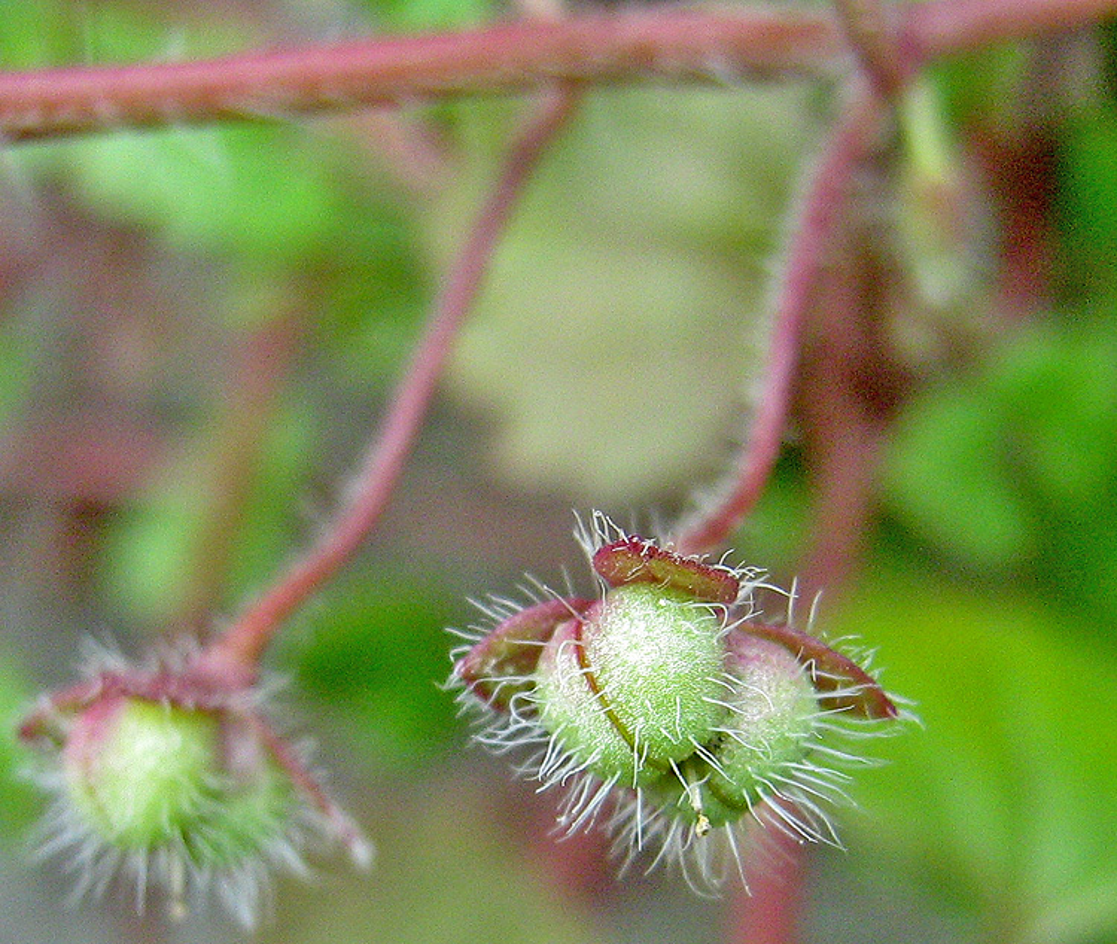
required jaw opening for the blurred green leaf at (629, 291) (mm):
8
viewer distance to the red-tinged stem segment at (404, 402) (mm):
37
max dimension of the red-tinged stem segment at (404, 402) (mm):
11
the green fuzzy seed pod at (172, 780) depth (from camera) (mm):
32
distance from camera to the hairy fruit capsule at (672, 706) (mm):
27
